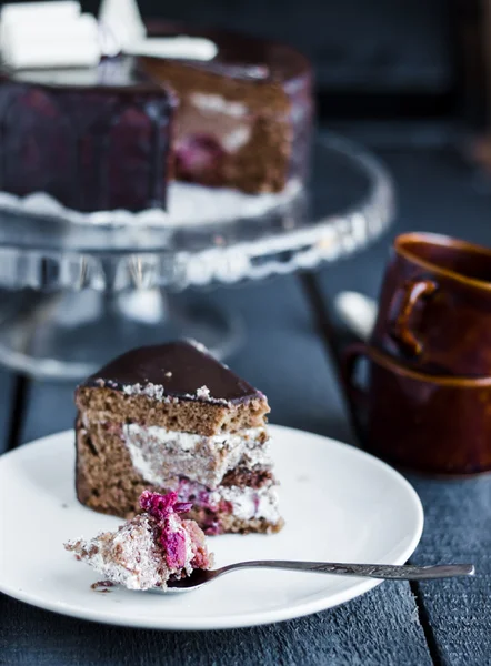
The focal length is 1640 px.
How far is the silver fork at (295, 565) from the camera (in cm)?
75.8
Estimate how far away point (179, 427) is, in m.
0.83
